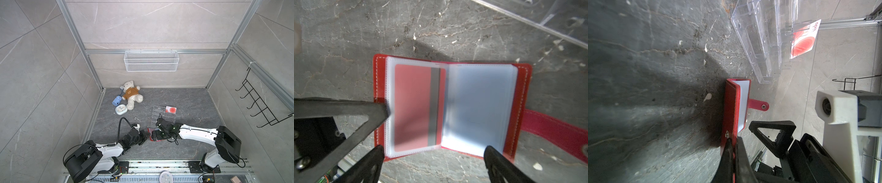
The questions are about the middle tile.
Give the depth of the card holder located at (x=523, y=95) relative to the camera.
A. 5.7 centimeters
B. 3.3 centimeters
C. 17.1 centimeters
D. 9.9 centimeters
D
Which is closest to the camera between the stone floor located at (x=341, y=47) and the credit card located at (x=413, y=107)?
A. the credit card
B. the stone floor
A
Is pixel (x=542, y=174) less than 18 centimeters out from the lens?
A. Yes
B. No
A
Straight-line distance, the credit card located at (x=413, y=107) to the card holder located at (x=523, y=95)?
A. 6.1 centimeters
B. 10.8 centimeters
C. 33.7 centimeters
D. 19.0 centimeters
B
